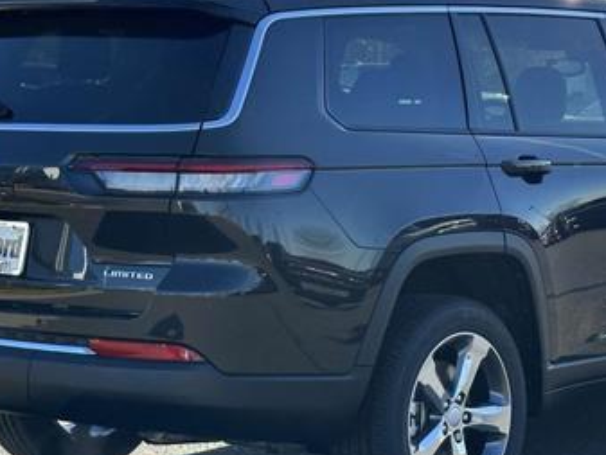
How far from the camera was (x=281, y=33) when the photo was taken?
5200 millimetres

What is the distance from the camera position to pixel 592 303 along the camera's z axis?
603 centimetres

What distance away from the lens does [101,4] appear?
5.28 metres

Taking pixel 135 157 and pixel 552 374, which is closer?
pixel 135 157

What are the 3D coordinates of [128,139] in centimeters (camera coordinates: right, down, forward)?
(-52, -27, 496)

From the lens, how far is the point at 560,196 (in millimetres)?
5839

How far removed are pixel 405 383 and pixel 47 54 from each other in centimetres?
158

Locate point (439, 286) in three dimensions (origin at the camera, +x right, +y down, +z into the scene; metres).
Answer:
(0.48, 0.21, 5.71)

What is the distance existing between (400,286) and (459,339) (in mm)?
431

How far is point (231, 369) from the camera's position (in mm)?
4956

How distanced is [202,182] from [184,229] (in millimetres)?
149

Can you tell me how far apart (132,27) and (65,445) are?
1891mm

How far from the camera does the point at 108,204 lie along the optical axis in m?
4.93

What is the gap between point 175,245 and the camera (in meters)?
4.89

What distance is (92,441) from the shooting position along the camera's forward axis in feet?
21.0

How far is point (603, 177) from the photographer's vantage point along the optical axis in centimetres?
605

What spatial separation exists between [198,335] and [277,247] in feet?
1.16

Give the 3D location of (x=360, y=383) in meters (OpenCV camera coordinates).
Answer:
(0.18, 0.49, 5.17)

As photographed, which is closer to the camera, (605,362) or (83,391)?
(83,391)

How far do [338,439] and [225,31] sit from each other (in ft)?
4.47

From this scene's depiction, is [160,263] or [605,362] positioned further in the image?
[605,362]
